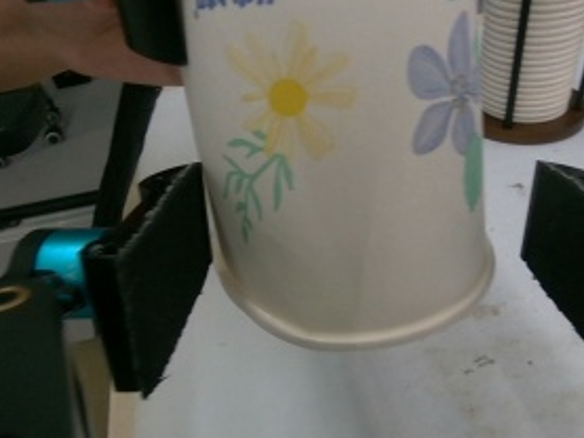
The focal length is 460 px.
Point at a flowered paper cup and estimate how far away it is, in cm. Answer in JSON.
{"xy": [332, 74], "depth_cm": 7.9}
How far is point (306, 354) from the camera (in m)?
0.229
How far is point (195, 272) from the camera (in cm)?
9.9
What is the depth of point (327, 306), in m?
0.098
